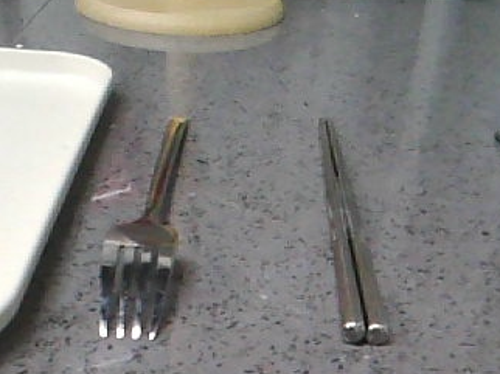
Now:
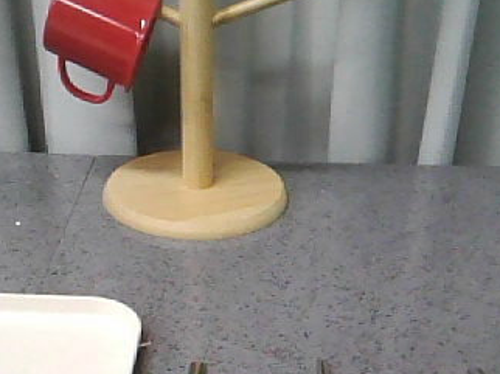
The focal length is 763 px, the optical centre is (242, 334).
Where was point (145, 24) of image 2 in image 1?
out of view
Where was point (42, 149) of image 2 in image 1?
out of view
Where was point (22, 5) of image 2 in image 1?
out of view
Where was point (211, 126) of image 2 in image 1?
out of view
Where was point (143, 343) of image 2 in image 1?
[116, 102]
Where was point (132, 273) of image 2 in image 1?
[106, 54]
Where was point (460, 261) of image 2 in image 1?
[478, 62]
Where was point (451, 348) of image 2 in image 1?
[473, 119]
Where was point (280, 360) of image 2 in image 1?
[276, 121]
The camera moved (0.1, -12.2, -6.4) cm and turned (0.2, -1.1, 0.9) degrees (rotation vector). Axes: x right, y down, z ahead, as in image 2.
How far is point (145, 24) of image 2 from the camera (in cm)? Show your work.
In image 1: out of view, so can't triangulate
Depth by eye ≈ 52.8 cm
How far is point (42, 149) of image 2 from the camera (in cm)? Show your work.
In image 1: out of view, so can't triangulate
Depth by eye ≈ 71.0 cm
